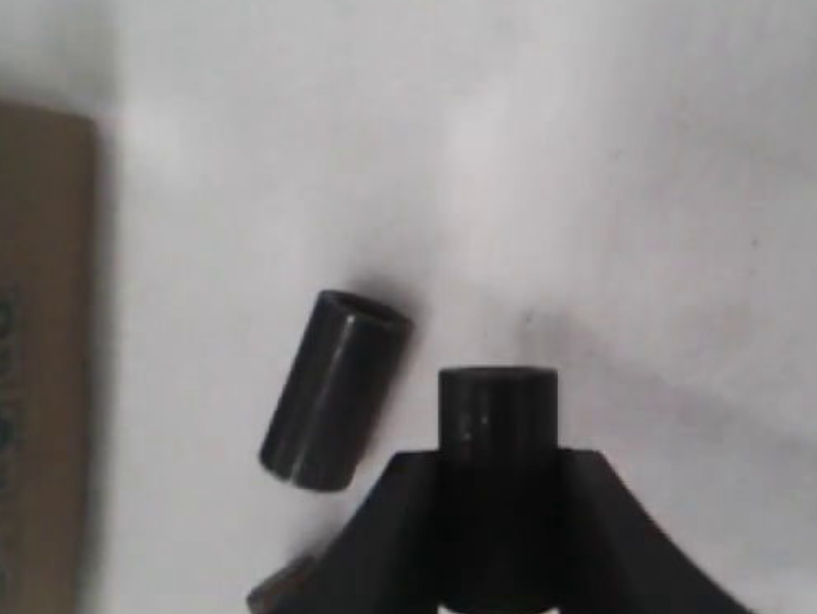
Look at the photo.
<question>Is the loose sleeve at (335, 393) small enough across to fit a 3 centimeters opening?</question>
<answer>Yes</answer>
<question>Whats the length of the loose sleeve at (335, 393)
(in centimetres)</question>
<answer>~3.4 centimeters</answer>
<question>How far back from the lens is the held sleeve at (496, 432)? (in centimetres)</question>
<answer>~10.8 centimeters</answer>
